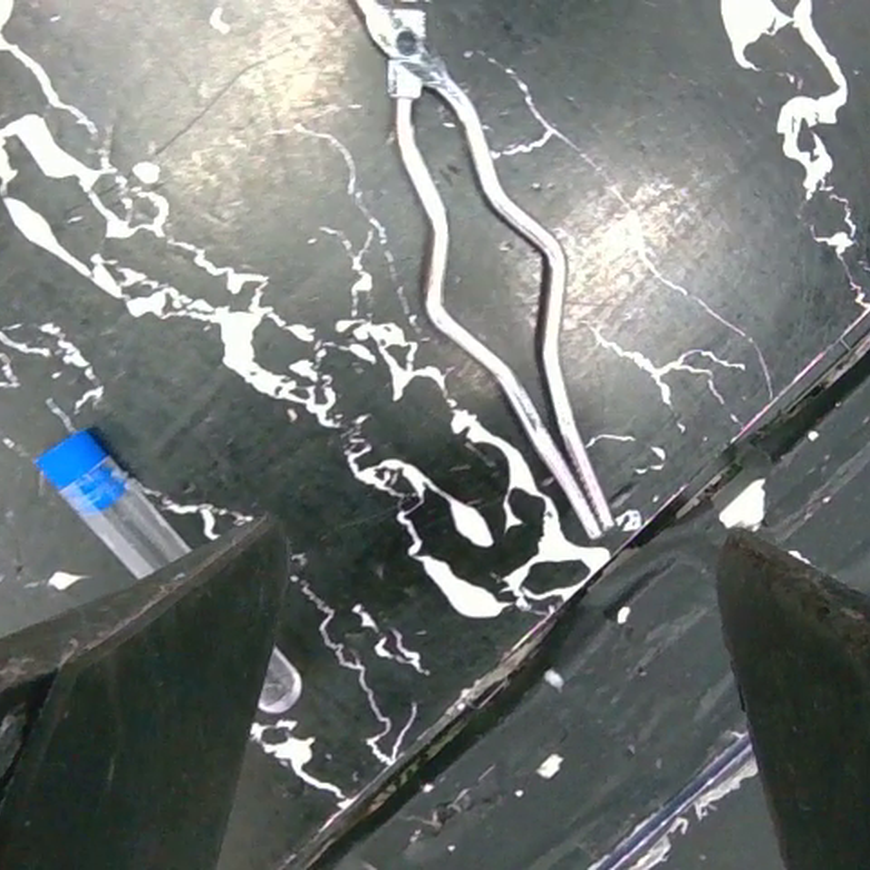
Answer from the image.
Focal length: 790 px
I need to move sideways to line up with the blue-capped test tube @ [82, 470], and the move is 0.094 meters to the left.
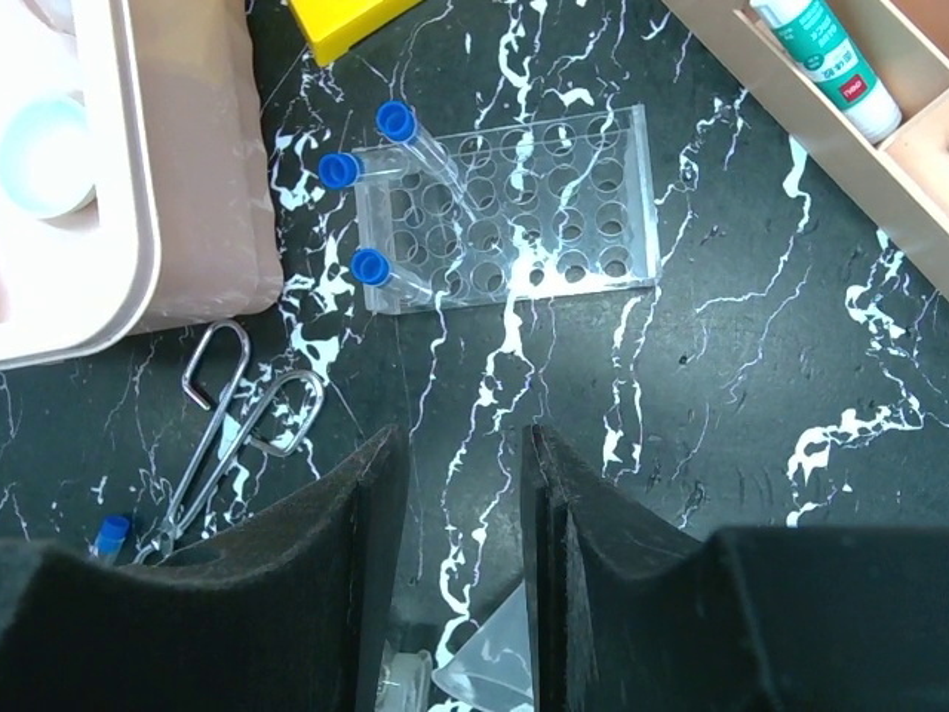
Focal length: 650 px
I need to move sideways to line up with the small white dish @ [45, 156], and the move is 0.229 meters to the left.
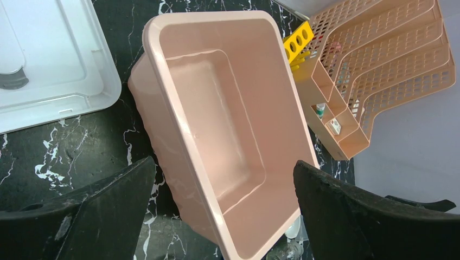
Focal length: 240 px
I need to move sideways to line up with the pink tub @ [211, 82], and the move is 0.026 meters to the left.
